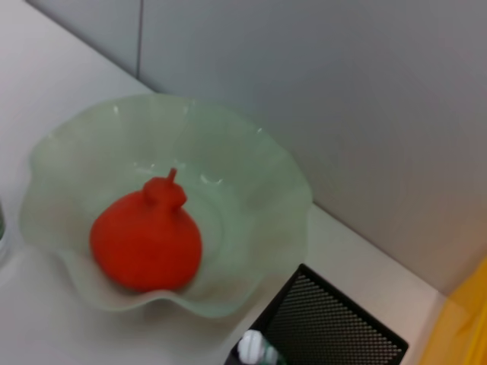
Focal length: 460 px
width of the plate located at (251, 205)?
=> 21.1 centimetres
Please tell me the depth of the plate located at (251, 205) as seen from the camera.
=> 41.9 centimetres
